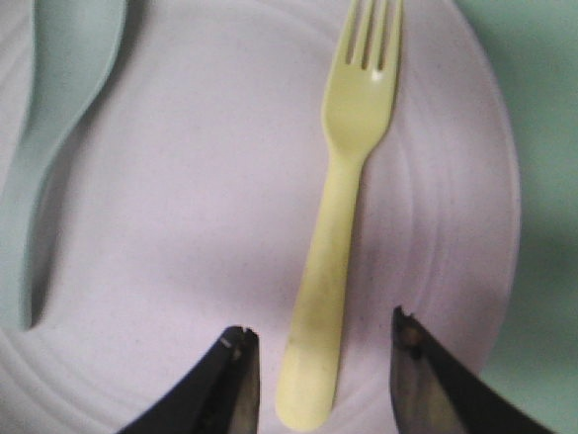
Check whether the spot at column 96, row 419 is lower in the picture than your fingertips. yes
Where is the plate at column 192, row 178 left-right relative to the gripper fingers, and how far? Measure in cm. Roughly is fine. left 5 centimeters
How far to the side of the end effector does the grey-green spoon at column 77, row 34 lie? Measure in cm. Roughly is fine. left 9 centimeters
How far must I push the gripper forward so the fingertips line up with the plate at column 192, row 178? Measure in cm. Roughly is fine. approximately 8 centimeters
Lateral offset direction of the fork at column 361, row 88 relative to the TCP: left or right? right
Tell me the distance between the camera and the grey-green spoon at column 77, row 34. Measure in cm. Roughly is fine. approximately 17 centimeters
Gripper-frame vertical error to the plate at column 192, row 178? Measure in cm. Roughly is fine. up 2 centimeters
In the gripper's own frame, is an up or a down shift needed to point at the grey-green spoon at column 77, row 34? up
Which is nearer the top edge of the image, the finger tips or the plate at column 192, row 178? the plate at column 192, row 178
